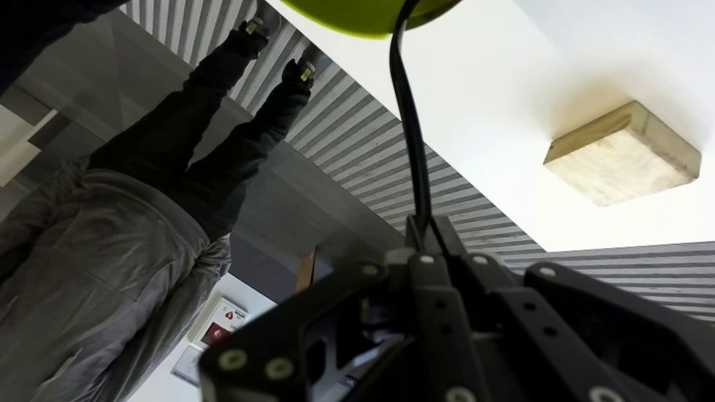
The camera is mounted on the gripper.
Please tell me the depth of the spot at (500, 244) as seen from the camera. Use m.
2.19 m.
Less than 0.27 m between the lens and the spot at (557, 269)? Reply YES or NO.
YES.
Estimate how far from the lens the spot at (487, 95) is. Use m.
0.34 m.
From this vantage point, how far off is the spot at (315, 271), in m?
4.17 m.
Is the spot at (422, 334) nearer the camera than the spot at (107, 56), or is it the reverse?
The spot at (422, 334).
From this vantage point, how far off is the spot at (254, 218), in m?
4.07 m.
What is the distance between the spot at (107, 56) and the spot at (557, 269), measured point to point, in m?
3.09 m.
